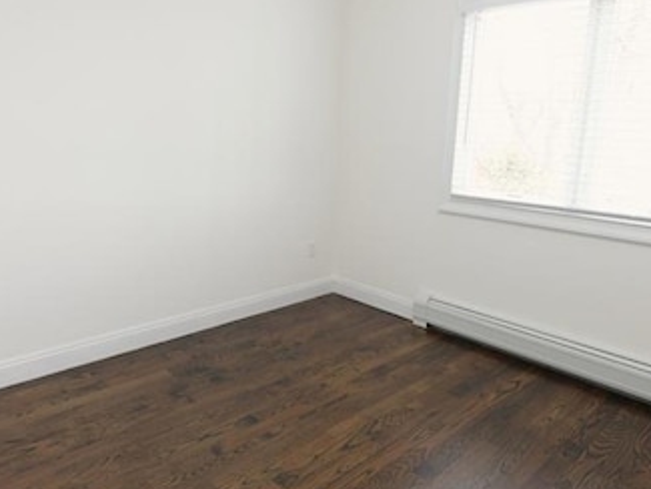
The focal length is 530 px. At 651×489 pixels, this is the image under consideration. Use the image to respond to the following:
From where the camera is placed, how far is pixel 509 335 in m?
3.26

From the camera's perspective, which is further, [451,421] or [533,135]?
[533,135]

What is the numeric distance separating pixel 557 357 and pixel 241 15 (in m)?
2.83

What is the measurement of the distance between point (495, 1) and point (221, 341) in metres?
2.69

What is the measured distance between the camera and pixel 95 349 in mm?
3036

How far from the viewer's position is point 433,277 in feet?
12.3

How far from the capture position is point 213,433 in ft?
7.95

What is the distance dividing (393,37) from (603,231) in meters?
1.92

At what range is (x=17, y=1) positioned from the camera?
2.44 metres

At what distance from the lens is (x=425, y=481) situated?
2.17 meters

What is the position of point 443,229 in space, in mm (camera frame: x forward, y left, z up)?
(3663, -804, 108)

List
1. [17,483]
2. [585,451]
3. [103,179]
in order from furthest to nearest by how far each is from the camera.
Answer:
[103,179], [585,451], [17,483]

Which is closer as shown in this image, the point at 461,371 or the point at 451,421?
the point at 451,421

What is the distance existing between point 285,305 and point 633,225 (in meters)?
2.37

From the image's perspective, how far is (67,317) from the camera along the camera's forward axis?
9.56 feet

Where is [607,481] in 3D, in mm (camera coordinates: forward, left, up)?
(2218, -1139, -956)

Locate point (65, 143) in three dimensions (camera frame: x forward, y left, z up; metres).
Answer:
(2.72, 1.35, 0.53)

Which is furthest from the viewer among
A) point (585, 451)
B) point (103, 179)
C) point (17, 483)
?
point (103, 179)

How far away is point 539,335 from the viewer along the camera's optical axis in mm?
3158

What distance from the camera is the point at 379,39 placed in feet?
12.5

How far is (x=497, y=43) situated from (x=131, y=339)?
9.43ft

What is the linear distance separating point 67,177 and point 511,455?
254cm

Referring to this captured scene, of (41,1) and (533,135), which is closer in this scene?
(41,1)
